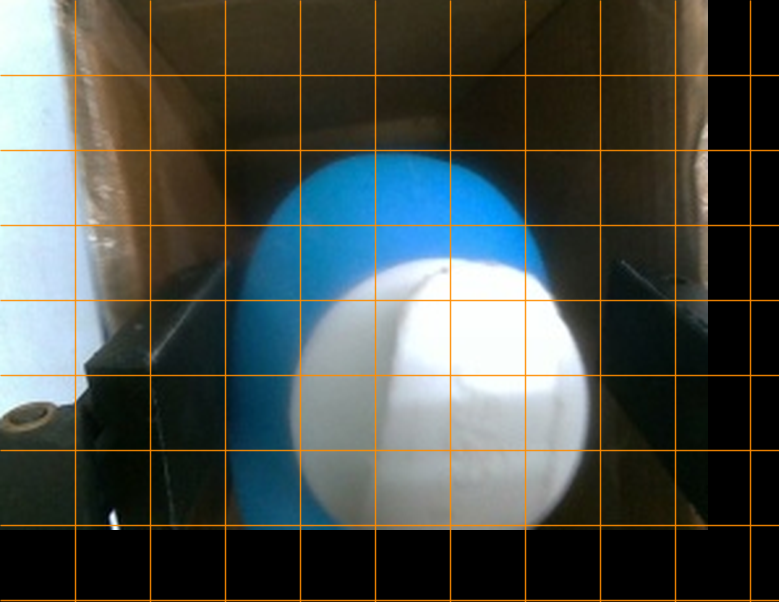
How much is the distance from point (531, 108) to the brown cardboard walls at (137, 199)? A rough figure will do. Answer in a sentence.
The actual distance between point (531, 108) and the brown cardboard walls at (137, 199) is close to 11 centimeters.

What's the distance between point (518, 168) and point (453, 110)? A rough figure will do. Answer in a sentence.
distance from point (518, 168) to point (453, 110) is roughly 7 centimeters

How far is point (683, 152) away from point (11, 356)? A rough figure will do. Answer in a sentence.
The segment joining point (683, 152) and point (11, 356) has a length of 26 centimeters.

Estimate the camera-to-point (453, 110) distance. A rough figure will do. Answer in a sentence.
Point (453, 110) is at a depth of 22 centimeters.

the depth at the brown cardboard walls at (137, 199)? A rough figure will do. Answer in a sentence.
Looking through the camera, the brown cardboard walls at (137, 199) is about 10 centimeters away.

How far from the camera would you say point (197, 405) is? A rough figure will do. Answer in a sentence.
The camera is separated from point (197, 405) by 8 centimeters.

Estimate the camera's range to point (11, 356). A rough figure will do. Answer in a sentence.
The range from the camera to point (11, 356) is 25 centimeters.

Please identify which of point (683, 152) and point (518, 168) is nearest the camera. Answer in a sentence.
Weighing point (683, 152) against point (518, 168) for camera distance, the nearer is point (683, 152).

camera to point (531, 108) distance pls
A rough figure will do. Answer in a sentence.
The distance between the lens and point (531, 108) is 15 centimeters.

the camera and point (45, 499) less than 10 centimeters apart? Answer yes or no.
Yes

